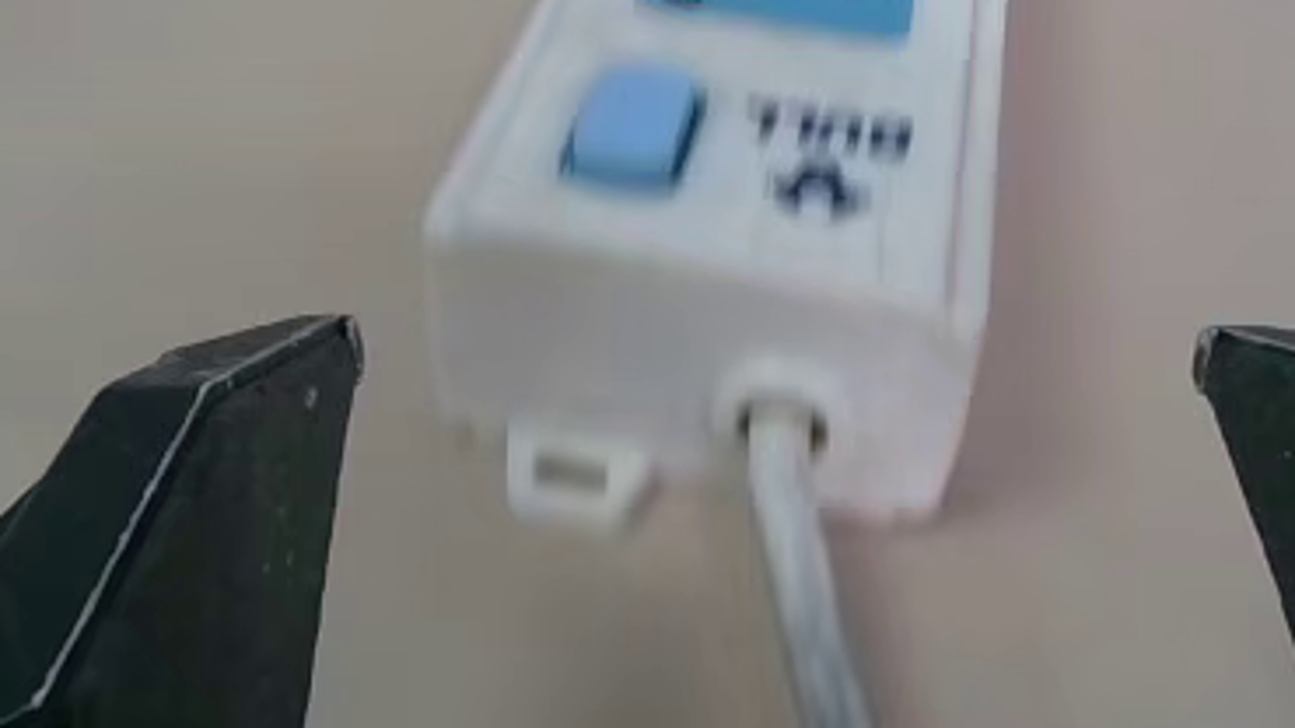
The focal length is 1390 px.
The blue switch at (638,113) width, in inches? 0.5 in.
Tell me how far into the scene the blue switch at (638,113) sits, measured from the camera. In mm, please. 157 mm.
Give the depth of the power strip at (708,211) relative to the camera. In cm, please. 14.9 cm.
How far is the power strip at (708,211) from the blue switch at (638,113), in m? 0.016 m.
